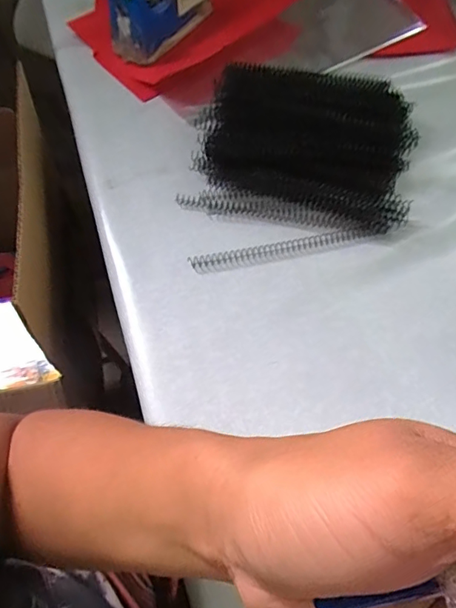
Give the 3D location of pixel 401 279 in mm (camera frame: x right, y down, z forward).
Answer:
(176, -26, 475)

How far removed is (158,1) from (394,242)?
17.24 inches

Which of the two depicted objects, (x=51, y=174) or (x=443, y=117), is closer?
(x=443, y=117)

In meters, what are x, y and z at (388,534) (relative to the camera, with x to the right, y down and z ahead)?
(0.035, 0.050, 0.103)

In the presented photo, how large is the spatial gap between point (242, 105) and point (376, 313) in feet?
0.963

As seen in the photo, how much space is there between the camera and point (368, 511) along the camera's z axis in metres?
0.105

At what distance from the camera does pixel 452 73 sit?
62.9 centimetres

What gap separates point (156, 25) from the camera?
0.603m

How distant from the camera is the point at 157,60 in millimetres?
633

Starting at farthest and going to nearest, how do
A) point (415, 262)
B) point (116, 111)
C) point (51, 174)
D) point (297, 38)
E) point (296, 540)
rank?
1. point (51, 174)
2. point (297, 38)
3. point (116, 111)
4. point (415, 262)
5. point (296, 540)

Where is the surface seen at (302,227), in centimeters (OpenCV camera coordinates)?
(8.1, -8.3, 50.3)

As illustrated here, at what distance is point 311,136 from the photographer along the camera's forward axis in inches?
20.39

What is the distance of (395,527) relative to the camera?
0.103m

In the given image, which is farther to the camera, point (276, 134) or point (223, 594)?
point (276, 134)

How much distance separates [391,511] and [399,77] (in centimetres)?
64.5

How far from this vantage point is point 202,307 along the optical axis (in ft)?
1.499

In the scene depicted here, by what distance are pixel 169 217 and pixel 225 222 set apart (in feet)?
0.201

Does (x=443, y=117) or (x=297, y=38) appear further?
(x=297, y=38)

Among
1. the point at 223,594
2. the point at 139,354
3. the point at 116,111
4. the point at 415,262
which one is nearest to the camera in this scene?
the point at 223,594

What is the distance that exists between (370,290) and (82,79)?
0.431m

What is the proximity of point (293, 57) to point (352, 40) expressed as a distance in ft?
1.562

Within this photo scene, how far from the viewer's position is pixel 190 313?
452 millimetres

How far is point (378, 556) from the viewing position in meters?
0.104
